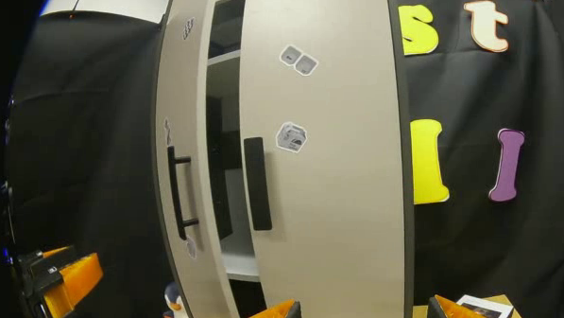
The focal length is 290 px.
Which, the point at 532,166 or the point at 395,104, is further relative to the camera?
the point at 532,166

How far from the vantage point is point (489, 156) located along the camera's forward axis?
0.827 meters

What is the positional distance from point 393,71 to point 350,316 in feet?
1.441

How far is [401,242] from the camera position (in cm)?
37.3

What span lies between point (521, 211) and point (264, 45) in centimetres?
105.5

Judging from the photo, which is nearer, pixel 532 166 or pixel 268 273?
pixel 268 273

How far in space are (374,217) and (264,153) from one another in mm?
188

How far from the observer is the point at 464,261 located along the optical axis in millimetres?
837

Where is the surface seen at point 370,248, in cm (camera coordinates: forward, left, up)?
(38.3, -12.6, -14.6)

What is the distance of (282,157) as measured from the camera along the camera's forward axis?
0.412m

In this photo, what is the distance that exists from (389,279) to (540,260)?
927 mm

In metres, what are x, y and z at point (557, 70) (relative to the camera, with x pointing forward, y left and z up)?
(0.685, -1.065, 0.522)

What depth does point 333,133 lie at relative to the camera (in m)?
0.398

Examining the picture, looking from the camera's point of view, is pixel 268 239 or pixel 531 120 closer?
pixel 268 239

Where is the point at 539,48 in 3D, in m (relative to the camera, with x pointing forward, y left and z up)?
(0.734, -1.017, 0.643)

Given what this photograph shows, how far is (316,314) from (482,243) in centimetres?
80.7

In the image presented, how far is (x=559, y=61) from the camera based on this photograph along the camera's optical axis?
26.47 inches

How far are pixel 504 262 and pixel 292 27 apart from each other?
3.709 feet

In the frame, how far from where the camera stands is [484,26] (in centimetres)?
83.1

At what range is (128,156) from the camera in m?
0.970

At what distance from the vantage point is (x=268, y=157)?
41.4 cm
